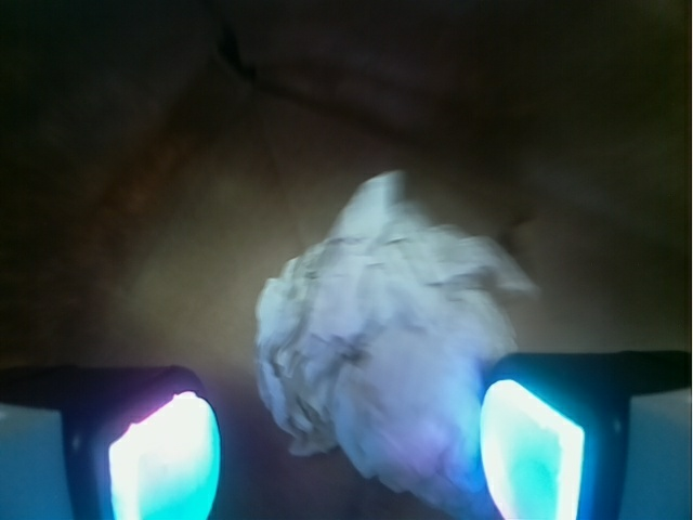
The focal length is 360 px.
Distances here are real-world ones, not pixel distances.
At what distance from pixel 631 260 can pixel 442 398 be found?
3.04 inches

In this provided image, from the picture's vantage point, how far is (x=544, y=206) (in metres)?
0.099

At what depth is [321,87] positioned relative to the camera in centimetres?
10.5

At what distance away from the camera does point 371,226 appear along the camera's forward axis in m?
0.066

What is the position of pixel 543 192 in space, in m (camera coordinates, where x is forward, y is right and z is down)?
(0.099, 0.061, -0.021)

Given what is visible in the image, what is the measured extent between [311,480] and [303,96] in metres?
0.111

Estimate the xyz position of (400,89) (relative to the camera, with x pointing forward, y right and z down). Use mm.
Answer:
(99, 20, -49)

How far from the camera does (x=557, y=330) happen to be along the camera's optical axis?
97 millimetres

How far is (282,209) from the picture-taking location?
10.7 centimetres

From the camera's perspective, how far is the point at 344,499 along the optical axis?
0.094m

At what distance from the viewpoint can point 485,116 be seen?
0.315 ft

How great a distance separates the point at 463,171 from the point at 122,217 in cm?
10.1

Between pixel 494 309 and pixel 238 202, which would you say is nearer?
pixel 494 309

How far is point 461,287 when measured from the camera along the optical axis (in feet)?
0.228

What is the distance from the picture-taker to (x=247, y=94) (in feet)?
0.360

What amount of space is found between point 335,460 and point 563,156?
10.4 centimetres

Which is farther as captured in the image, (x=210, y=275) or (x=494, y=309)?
(x=210, y=275)

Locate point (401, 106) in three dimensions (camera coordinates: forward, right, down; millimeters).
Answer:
(102, 21, -46)

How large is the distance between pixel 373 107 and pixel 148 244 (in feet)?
0.258

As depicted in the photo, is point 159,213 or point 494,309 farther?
point 159,213

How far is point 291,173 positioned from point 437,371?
2.77 inches
